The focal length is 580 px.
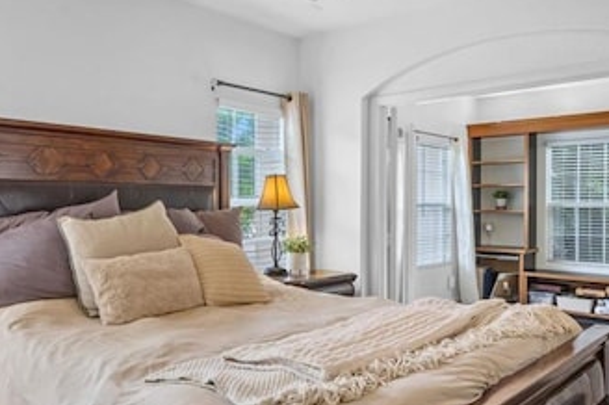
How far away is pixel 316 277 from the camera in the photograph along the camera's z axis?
409cm

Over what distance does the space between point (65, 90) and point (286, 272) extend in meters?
2.00

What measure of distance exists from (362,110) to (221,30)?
1245 mm

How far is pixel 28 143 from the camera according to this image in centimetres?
292

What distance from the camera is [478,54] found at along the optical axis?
411 cm

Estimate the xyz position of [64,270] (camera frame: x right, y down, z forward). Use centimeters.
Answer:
(-107, 30, 247)

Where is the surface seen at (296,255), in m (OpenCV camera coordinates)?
(-0.08, 0.40, 4.44)

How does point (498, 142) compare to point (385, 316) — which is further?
point (498, 142)

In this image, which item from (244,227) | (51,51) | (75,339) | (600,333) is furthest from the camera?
(244,227)

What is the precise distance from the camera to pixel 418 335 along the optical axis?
1.94 meters

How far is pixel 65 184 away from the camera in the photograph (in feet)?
10.0

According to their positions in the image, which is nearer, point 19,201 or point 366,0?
point 19,201

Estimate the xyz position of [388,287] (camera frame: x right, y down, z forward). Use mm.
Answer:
(651, 676, 4740)

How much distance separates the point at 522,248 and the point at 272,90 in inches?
160

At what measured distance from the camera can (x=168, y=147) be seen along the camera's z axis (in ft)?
11.9

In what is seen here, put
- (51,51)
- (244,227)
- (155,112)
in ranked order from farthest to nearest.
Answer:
1. (244,227)
2. (155,112)
3. (51,51)

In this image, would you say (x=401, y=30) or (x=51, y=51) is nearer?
(x=51, y=51)

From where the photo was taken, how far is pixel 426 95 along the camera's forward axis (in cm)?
439

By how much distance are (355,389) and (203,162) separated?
266 cm

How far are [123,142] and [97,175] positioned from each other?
0.92 ft

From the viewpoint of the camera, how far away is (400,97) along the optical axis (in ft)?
14.8

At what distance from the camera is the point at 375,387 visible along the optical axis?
148 cm

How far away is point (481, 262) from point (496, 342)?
5709 mm
